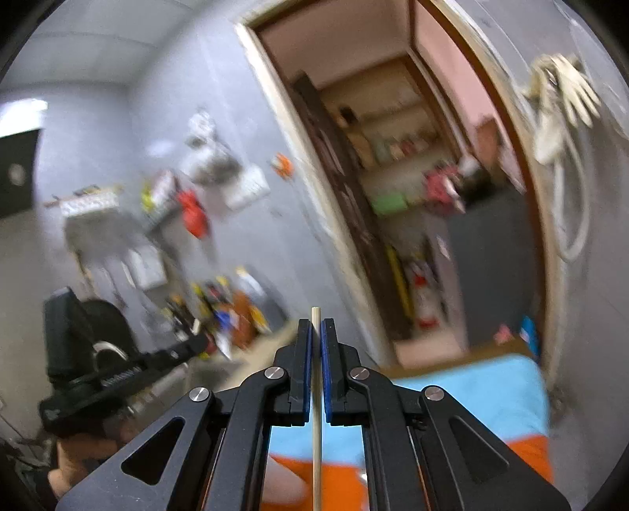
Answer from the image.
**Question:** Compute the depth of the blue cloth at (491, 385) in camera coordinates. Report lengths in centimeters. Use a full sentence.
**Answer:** Seen from the camera, the blue cloth at (491, 385) lies at a depth of 24.9 centimeters.

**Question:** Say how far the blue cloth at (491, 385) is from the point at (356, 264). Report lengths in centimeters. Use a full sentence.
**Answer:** A string stretched from the blue cloth at (491, 385) to the point at (356, 264) would measure 56.8 centimeters.

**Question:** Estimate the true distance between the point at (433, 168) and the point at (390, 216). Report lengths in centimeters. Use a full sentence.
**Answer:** The 3D distance between the point at (433, 168) and the point at (390, 216) comes to 55.5 centimeters.

